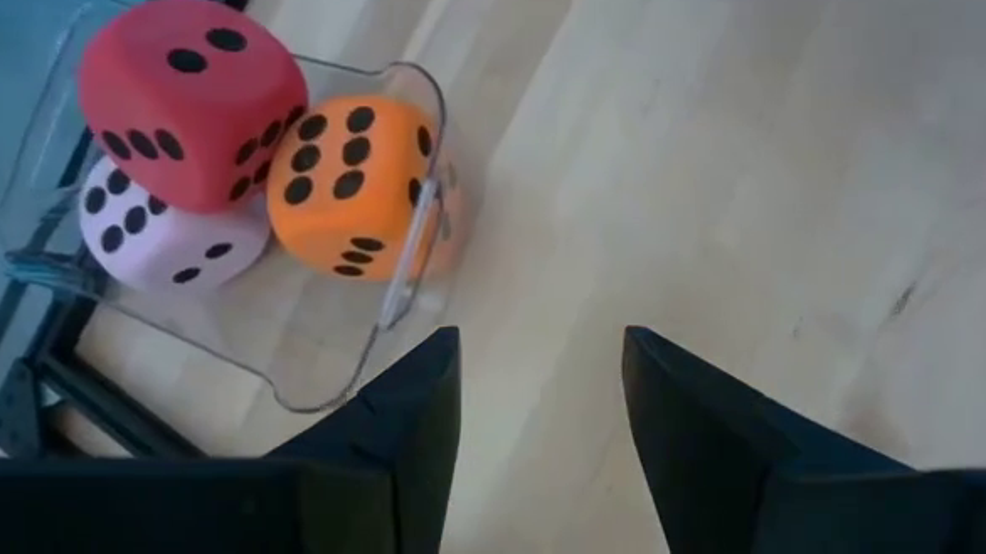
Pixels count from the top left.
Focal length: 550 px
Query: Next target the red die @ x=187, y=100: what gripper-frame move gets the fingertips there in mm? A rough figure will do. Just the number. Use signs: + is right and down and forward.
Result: (-159, -37, 182)
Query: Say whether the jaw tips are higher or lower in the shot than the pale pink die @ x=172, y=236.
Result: lower
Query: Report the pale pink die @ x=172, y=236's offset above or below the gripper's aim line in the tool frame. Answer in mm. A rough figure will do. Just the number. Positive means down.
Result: 45
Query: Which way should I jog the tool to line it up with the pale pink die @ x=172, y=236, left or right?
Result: left
